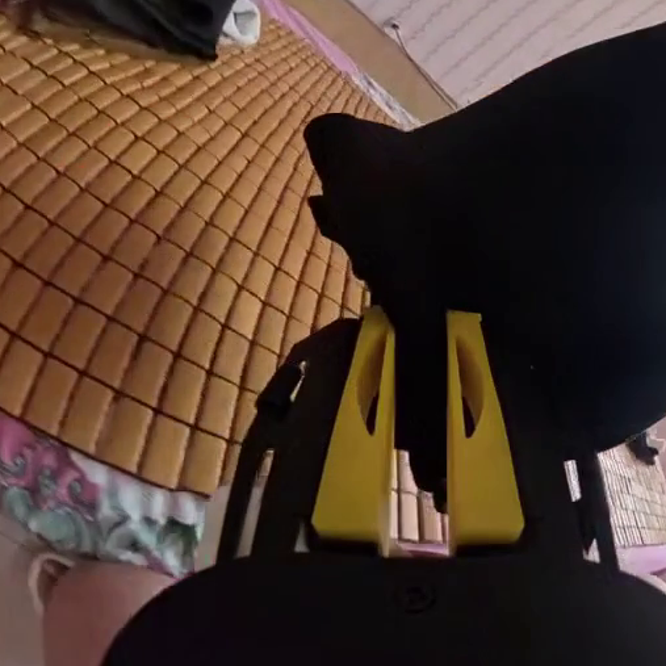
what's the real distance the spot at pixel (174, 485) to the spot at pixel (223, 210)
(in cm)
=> 22.3 cm
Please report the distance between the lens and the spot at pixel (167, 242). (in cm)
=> 26.5 cm
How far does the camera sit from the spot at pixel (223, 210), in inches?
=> 12.4 in
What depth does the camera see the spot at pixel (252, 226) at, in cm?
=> 32.8 cm
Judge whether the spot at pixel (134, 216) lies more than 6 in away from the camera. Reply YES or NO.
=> YES
